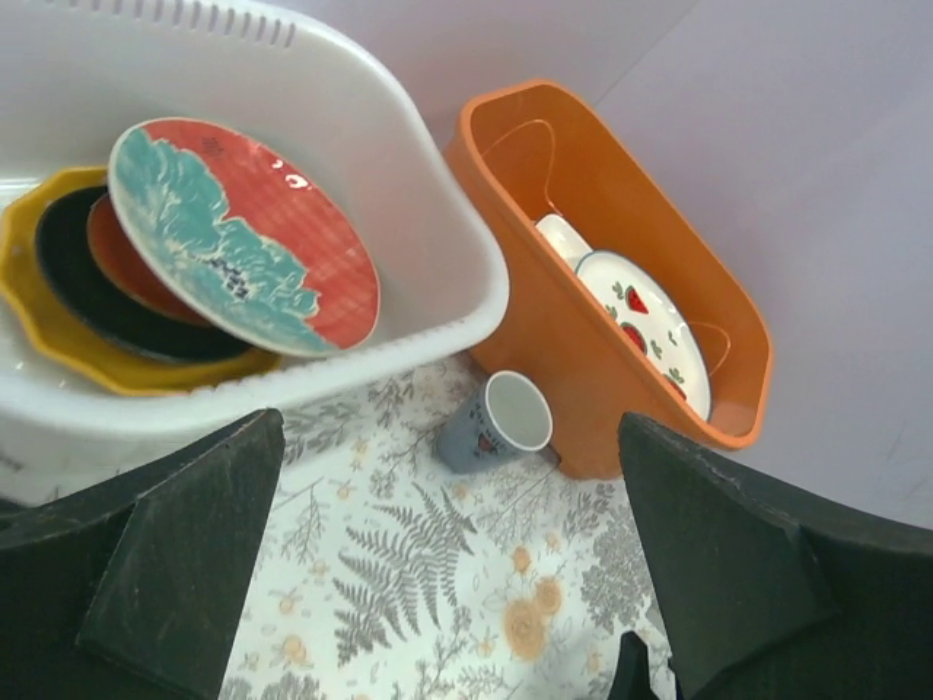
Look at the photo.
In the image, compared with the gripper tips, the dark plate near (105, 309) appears higher.
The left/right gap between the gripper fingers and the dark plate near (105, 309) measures 20.6 cm to the left.
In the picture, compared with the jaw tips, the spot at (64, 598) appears lower.
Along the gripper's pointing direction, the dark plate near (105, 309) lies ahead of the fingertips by 15.1 cm.
